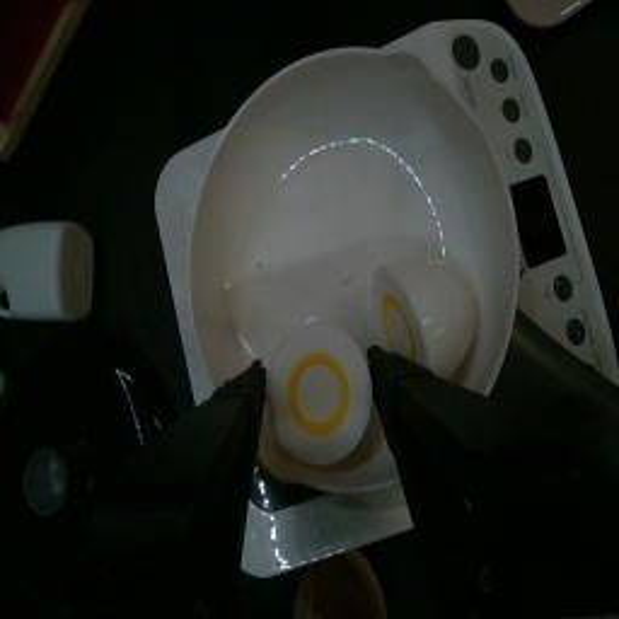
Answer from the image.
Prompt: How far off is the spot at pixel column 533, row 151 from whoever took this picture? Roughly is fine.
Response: 7 in.

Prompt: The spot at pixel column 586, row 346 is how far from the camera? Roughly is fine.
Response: 7 in.

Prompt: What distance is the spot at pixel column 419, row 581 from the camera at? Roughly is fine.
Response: 7 in.

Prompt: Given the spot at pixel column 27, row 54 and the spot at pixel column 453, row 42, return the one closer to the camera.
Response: The spot at pixel column 453, row 42.

